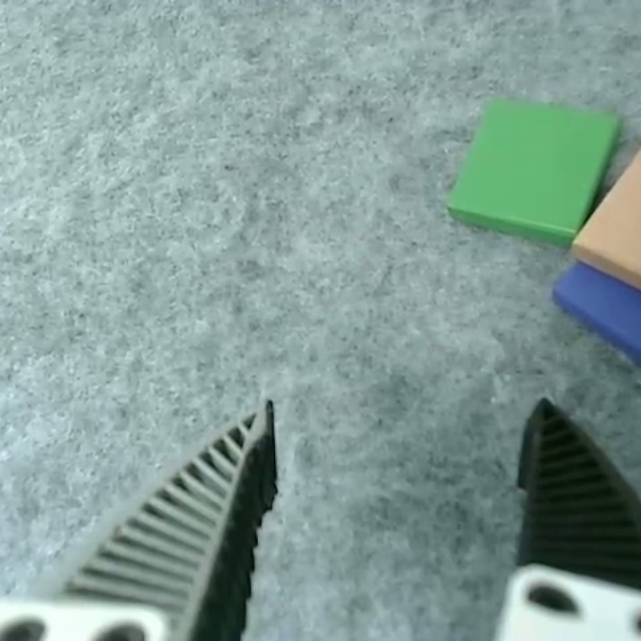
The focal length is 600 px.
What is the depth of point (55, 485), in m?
0.18
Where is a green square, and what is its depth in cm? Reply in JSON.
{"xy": [533, 167], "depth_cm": 16.3}
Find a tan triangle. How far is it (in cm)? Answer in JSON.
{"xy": [637, 239], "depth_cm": 14.2}
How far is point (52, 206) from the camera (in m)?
0.22
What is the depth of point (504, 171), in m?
0.17
